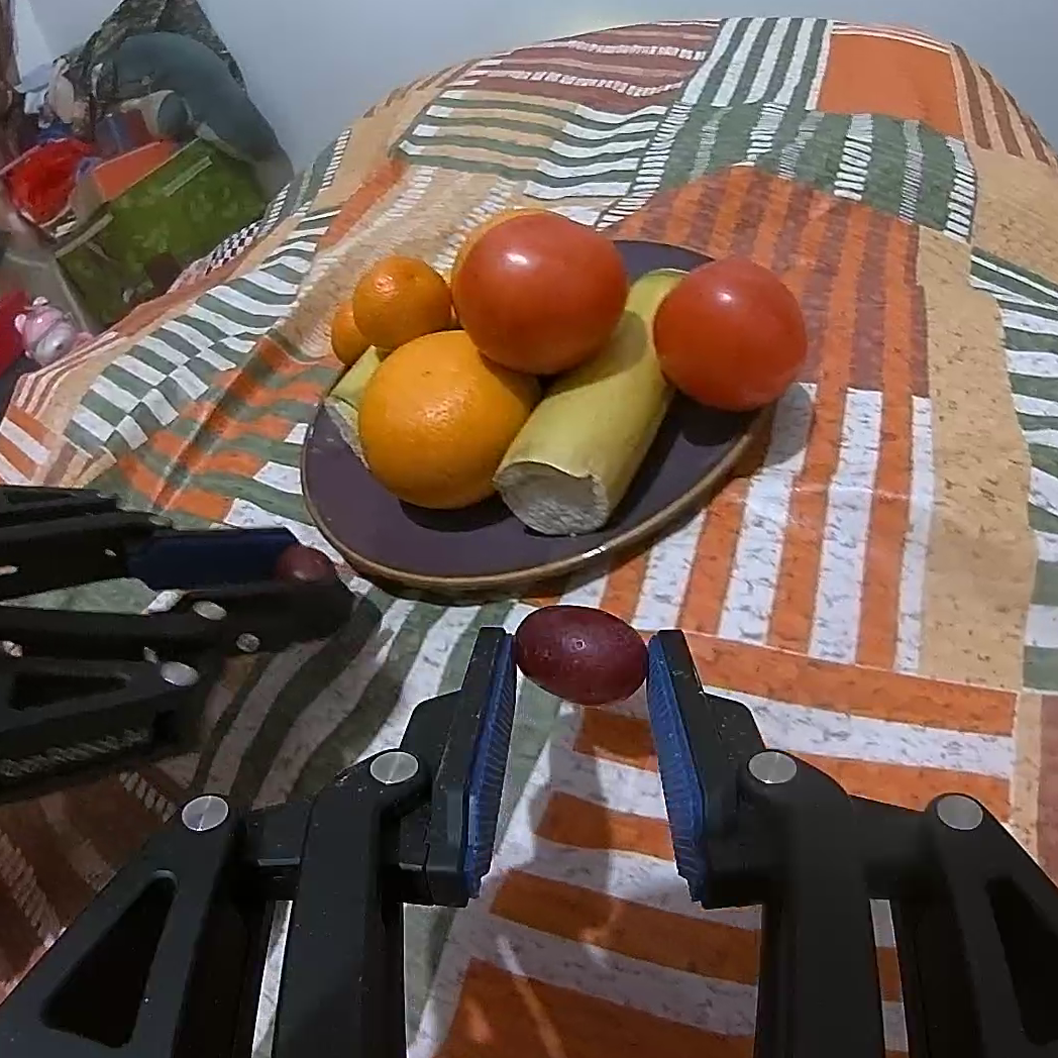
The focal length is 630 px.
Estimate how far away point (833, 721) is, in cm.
14.1
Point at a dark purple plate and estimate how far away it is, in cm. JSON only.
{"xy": [454, 552], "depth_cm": 19.6}
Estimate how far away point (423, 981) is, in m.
0.111
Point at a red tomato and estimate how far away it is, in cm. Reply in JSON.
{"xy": [730, 333], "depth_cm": 16.4}
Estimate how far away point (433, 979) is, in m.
0.111
